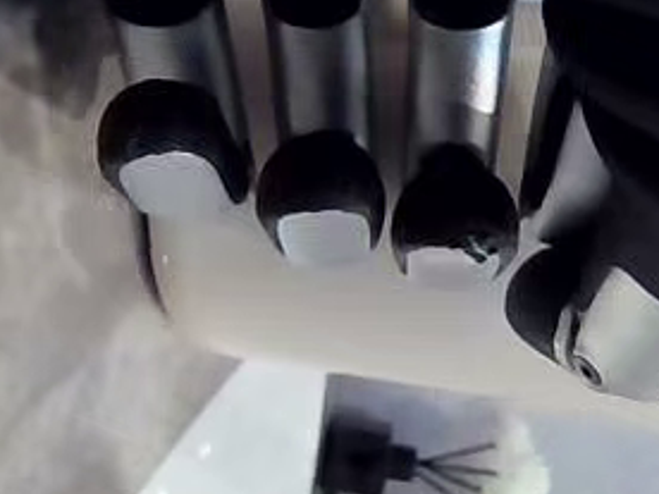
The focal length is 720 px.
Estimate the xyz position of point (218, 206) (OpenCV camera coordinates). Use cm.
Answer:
(-1.6, -0.6, 10.5)

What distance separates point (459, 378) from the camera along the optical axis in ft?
0.501

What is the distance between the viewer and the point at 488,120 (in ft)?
0.350

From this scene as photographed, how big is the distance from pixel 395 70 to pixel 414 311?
0.052 m

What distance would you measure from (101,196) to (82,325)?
23 mm

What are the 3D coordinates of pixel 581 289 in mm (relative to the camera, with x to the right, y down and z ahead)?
(33, 6, 91)

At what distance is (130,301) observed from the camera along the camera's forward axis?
14.7 centimetres

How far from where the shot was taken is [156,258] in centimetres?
15.4

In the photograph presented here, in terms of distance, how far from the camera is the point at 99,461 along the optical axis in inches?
5.67

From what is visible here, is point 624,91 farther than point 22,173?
No

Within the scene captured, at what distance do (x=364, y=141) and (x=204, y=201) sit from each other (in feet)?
0.090

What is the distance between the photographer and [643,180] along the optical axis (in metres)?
0.062

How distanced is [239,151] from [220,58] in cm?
1.4

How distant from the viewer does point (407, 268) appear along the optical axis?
0.107m

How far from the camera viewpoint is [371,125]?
0.377 ft

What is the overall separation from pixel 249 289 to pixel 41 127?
0.056 metres

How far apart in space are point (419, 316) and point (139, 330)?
0.059m

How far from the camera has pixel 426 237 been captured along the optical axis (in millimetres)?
102

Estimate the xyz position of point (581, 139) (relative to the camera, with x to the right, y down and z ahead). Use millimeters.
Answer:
(30, -13, 84)
